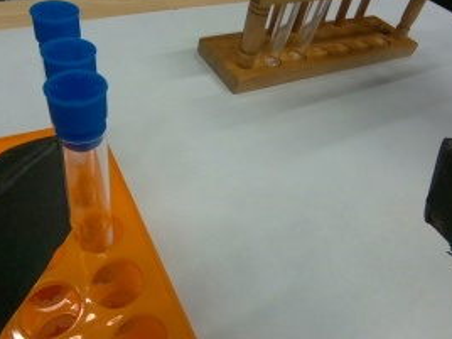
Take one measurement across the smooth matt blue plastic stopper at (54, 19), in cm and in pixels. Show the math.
Actual size: about 1.5 cm
Edge pixels: (33, 23), (78, 15)
Size in the image = sqrt((78 - 33)^2 + (23 - 15)^2) = 46 px
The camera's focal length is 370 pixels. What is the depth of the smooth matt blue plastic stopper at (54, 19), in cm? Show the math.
Depth = focal length * actual size / size in the image = 370 * 1.5 / 46 = 12.1 cm
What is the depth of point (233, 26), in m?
0.390
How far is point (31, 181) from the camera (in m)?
0.070
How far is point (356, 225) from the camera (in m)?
0.227
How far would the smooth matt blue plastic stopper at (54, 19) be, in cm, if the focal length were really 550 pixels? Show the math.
Depth = focal length * actual size / size in the image = 550 * 1.5 / 46 = 17.9 cm
